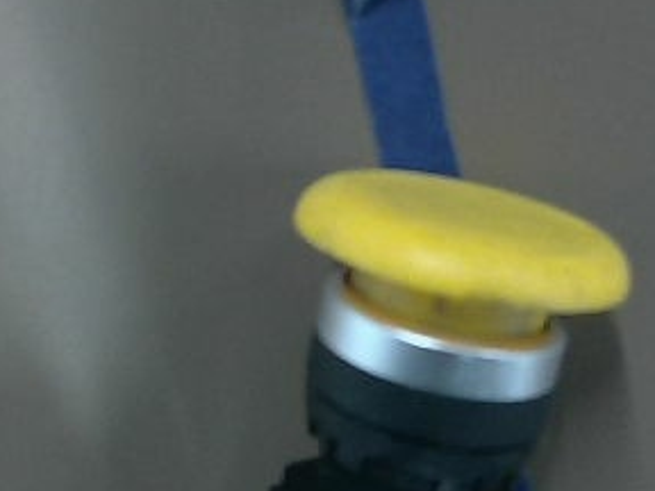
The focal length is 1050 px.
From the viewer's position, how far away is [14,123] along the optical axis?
142mm

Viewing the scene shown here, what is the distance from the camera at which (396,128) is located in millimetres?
141

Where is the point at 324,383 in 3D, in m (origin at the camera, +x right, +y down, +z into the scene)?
(0.000, 0.016, 0.120)

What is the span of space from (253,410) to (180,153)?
0.037 metres

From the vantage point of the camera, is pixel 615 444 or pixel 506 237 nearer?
pixel 506 237

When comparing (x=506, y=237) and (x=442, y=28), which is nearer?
(x=506, y=237)

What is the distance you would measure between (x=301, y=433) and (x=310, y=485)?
0.80 inches

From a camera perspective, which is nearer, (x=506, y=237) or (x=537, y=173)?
(x=506, y=237)

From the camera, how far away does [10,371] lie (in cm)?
14.9

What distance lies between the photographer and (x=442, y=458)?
11.6cm

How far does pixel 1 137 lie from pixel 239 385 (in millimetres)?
47

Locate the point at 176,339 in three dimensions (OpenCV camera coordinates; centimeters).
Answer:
(-2.1, 1.3, 14.7)

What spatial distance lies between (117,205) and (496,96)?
0.053 meters

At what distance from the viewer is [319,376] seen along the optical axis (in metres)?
0.121

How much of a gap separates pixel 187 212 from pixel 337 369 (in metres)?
0.037

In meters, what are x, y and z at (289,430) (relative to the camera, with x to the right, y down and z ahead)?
(-0.005, 0.026, 0.149)

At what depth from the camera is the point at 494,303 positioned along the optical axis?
0.112 metres

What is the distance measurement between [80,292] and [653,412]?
0.082 metres

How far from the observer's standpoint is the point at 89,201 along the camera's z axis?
0.144 m

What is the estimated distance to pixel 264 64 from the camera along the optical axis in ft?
0.459

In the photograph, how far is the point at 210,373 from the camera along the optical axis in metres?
0.148
